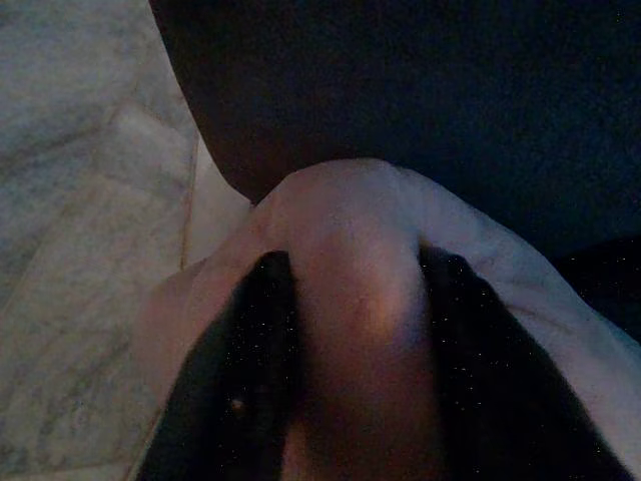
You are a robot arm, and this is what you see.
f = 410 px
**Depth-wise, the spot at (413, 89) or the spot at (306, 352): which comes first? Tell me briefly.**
The spot at (306, 352) is closer to the camera.

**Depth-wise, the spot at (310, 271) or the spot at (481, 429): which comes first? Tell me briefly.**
The spot at (481, 429) is closer to the camera.

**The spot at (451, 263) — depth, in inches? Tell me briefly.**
That's 3.3 in.

